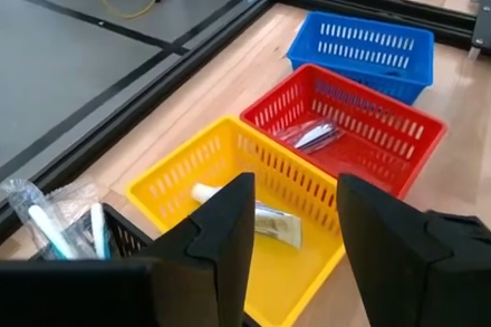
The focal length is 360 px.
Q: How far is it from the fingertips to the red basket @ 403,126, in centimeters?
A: 26.4
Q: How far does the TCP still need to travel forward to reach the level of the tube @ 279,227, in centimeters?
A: 14.6
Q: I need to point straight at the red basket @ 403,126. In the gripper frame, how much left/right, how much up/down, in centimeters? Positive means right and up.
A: [12.0, -6.0]
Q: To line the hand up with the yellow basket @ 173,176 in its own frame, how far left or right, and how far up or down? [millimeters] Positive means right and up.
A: [-86, -83]
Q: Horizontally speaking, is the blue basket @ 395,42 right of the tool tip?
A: Yes.
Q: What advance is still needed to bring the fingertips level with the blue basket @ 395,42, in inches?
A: 14.3
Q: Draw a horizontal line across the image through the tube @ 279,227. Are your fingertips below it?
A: No.
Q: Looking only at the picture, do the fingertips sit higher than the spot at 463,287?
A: Yes.
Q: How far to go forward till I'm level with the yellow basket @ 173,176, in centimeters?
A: 17.0
